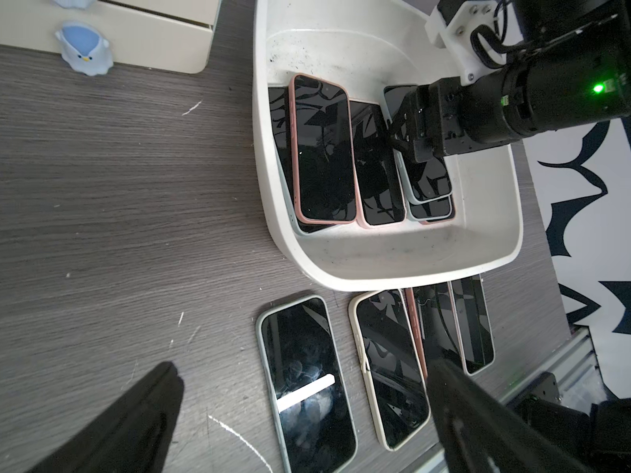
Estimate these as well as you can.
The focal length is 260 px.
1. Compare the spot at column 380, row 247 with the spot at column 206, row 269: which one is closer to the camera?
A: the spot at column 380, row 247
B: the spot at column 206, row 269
B
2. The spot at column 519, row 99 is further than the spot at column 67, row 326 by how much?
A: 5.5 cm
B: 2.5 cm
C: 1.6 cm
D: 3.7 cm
D
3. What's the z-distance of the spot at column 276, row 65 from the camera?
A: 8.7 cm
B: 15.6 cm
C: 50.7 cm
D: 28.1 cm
D
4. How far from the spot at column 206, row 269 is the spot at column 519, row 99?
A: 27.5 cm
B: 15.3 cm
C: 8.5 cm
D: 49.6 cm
A
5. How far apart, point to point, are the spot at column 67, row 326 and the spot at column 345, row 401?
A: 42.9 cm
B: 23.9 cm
B
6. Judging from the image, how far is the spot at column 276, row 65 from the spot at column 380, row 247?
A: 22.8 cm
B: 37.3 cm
A
